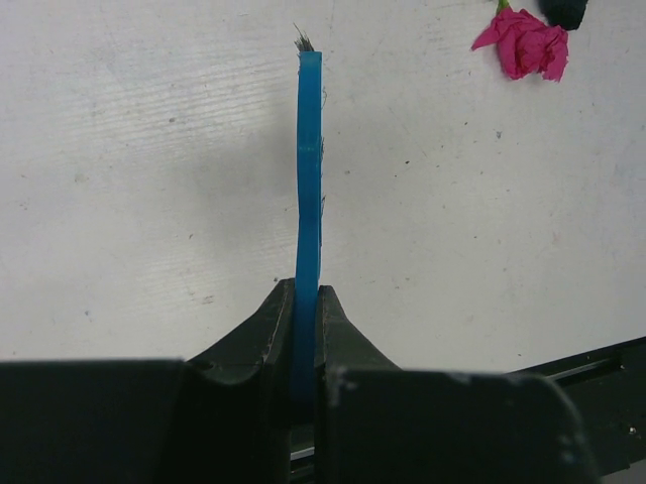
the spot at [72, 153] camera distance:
25.6 cm
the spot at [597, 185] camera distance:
33.4 cm
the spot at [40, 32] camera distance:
23.5 cm
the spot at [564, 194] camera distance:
33.0 cm
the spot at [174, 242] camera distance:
28.4 cm
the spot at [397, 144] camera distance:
29.4 cm
